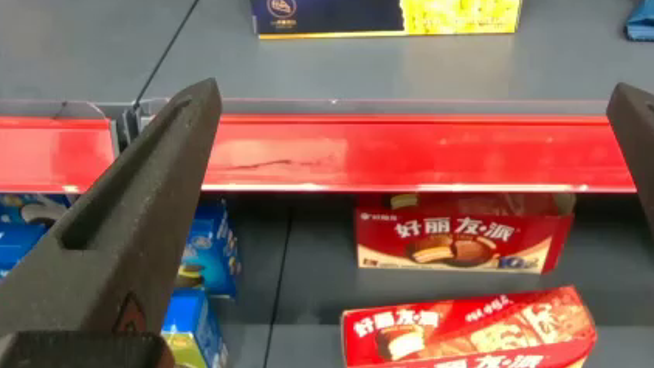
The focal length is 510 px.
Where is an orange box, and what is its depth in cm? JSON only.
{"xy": [510, 337], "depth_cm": 48.9}
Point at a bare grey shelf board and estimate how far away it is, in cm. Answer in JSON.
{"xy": [547, 69], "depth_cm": 30.4}
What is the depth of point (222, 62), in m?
0.311
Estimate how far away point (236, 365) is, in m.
0.580
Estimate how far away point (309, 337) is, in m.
0.606
